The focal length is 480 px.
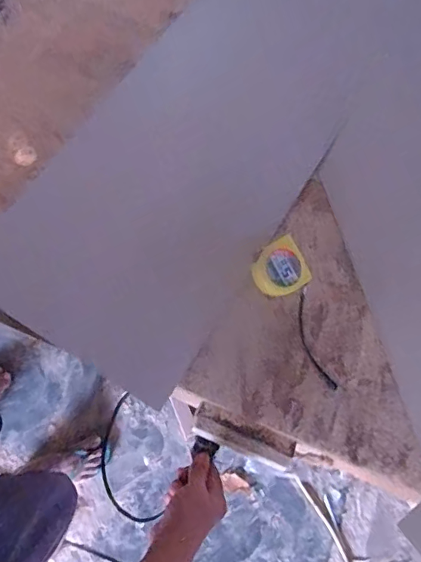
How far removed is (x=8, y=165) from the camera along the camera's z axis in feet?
2.082

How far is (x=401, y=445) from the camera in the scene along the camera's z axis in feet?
1.890

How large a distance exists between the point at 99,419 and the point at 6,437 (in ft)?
0.837

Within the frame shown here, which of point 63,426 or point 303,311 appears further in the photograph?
point 63,426

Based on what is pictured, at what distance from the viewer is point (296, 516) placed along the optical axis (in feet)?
4.041

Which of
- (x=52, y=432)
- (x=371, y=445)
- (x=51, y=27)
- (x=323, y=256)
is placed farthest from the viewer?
(x=52, y=432)

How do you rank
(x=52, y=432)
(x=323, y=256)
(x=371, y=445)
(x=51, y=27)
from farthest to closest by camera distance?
(x=52, y=432), (x=51, y=27), (x=323, y=256), (x=371, y=445)

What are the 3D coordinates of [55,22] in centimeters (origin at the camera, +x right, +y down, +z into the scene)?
(-22.8, -37.6, 70.4)

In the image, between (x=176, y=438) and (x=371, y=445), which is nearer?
(x=371, y=445)

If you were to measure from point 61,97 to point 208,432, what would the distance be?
0.505 m

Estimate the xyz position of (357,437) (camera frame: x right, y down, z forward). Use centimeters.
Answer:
(17.7, 18.9, 57.4)

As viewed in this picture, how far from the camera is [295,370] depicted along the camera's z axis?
0.592 metres

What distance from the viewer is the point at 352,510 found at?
1.236 meters

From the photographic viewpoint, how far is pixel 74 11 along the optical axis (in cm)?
70.8

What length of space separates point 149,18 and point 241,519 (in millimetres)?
1139

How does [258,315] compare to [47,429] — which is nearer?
[258,315]

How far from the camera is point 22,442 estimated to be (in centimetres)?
123.2

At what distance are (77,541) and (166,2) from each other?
1.195 m

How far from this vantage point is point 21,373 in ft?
4.184

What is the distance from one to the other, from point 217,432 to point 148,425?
0.722 m

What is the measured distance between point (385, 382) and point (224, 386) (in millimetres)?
201

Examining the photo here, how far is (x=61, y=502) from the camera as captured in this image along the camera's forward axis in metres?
0.734

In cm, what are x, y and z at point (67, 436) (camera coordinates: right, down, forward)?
(-38.3, 41.7, 123.7)
